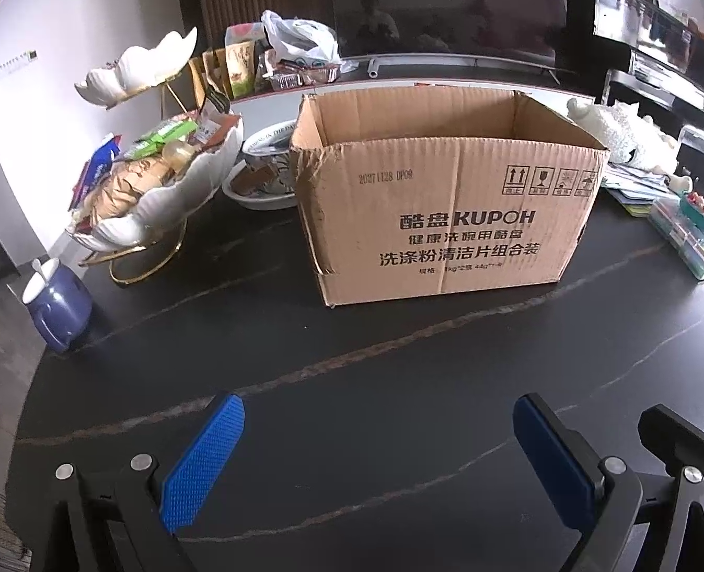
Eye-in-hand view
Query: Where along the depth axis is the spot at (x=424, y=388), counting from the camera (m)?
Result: around 0.227m
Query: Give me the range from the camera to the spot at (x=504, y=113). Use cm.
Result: around 27.6cm
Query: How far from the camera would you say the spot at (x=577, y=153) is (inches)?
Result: around 6.7in
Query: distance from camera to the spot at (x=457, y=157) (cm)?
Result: around 18.0cm
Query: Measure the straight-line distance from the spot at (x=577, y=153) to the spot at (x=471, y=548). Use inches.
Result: around 10.8in
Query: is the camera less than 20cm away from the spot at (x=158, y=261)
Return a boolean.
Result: false
